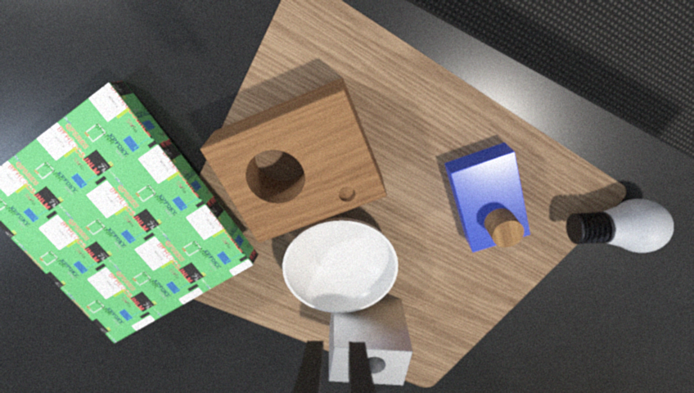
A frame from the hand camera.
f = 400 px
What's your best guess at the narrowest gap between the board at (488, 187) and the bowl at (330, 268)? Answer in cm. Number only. 6.1
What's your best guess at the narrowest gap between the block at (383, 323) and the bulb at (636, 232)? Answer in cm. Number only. 15.5
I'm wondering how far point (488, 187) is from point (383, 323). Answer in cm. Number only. 15.0
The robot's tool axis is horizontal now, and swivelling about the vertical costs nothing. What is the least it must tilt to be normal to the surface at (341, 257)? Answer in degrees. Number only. 90
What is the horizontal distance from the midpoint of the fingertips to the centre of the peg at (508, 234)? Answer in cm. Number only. 14.5
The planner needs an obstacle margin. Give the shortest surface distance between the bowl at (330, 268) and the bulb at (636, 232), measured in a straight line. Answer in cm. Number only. 14.5
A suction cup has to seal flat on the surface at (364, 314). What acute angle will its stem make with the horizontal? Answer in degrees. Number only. 0
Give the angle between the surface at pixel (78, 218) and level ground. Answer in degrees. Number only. 9
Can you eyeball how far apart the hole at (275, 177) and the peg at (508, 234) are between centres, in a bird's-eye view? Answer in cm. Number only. 18.1
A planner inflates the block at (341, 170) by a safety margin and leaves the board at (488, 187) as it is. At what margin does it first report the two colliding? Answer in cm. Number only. 5.1
